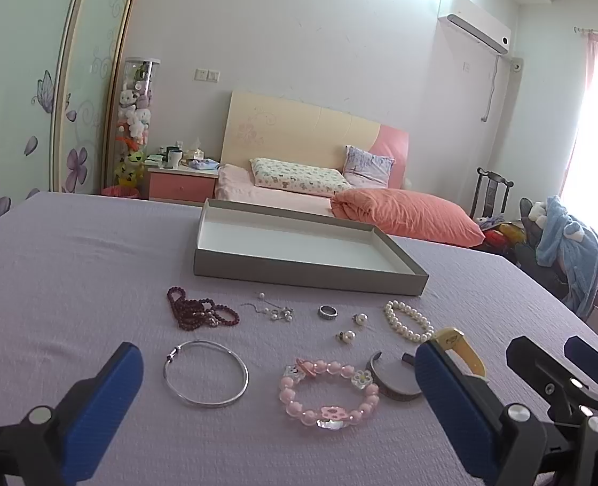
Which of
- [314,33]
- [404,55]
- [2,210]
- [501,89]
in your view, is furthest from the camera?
[501,89]

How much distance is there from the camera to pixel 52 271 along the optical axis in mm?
301

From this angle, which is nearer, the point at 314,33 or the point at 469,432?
the point at 469,432

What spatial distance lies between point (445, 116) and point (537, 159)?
973 mm

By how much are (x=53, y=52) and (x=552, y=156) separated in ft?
11.63

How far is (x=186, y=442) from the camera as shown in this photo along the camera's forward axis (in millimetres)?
180

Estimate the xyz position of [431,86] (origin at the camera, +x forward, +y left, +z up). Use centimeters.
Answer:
(250.6, -118.2, 138.4)

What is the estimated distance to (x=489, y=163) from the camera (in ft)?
9.68

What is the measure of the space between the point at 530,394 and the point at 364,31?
8.779 feet

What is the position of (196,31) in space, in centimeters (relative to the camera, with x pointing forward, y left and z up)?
(191.5, 70.6, 152.4)

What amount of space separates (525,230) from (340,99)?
1706mm

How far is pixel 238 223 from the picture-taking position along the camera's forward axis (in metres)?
0.56

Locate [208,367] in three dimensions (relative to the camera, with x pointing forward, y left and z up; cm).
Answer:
(25.1, 7.4, -10.3)

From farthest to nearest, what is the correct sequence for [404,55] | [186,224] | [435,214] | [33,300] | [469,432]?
[404,55], [435,214], [186,224], [33,300], [469,432]

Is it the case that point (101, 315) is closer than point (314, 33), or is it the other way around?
point (101, 315)

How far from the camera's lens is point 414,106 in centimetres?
254.5

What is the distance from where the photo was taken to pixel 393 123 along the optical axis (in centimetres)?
256.5

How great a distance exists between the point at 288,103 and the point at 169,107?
868 mm

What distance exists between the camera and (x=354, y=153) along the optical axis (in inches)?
94.01

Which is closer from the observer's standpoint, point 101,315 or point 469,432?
point 469,432

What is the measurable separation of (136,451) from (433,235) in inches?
59.46

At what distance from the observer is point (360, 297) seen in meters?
0.42

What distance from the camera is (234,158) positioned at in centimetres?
229.4
